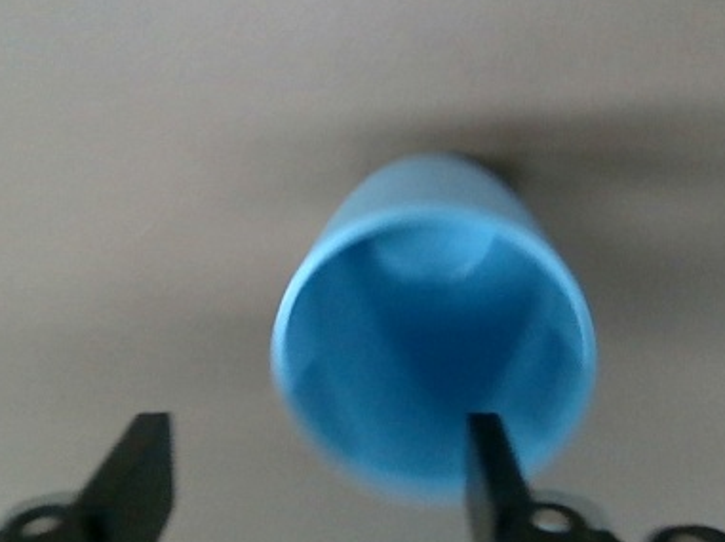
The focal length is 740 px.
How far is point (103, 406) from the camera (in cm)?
30.1
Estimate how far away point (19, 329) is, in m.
0.294
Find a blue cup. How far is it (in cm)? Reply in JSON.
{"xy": [431, 310], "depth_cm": 26.1}
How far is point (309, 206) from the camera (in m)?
0.271
